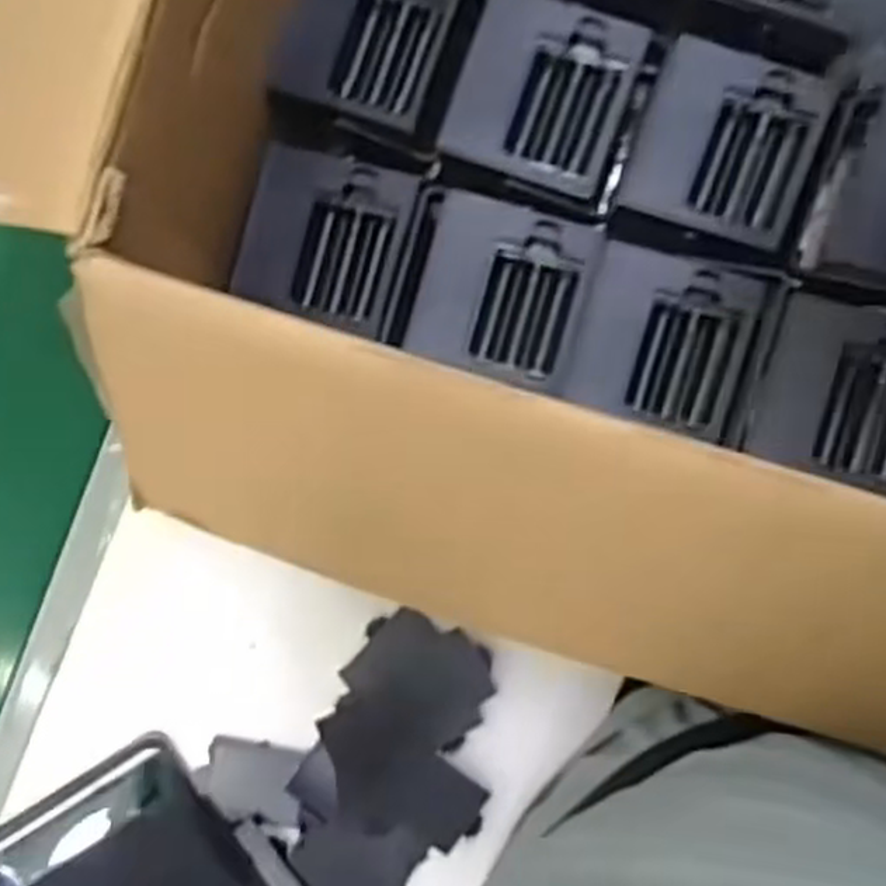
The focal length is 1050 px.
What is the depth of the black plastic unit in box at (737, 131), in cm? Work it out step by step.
Edges: (755, 55), (696, 232)
True size ≈ 9.1 cm
Size in pixels = √((755 - 696)² + (232 - 55)²) = 187 px
Depth = focal length · true size / size in pixels = 1050 · 9.1 / 187 = 51.1 cm
